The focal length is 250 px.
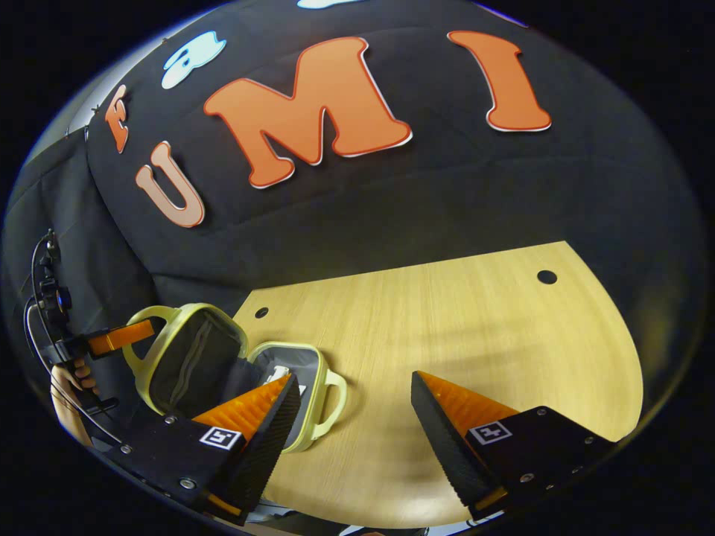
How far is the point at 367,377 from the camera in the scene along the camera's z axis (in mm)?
450

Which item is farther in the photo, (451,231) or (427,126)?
(451,231)

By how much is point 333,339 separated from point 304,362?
0.331 ft

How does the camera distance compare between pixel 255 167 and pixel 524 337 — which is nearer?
pixel 524 337

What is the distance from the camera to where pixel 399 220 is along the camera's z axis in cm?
54.8

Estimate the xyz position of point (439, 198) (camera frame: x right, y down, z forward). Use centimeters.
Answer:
(18.2, -17.4, 48.3)

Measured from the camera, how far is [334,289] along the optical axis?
72.1 cm

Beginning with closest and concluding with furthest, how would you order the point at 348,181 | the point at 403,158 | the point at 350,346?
the point at 403,158, the point at 348,181, the point at 350,346

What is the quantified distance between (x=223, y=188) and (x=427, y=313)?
24.08 inches

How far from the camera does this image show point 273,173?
0.467 metres

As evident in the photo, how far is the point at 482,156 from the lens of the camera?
38.4cm

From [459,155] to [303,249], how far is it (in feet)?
1.578

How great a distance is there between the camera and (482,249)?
586 millimetres

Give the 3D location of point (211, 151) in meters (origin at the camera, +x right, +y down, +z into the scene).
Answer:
(-0.335, -0.314, 0.417)

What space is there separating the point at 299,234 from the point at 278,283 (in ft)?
0.876

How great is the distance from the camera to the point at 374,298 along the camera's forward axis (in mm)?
635

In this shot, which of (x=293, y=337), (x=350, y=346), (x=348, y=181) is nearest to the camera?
(x=348, y=181)

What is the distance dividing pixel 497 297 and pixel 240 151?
69.5 centimetres

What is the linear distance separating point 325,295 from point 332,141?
489 mm

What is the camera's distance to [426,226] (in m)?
0.553

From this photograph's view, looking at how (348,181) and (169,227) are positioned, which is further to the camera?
(169,227)

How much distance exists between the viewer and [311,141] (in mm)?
402

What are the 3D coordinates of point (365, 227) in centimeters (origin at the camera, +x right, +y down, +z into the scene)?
(2.0, -11.3, 57.6)
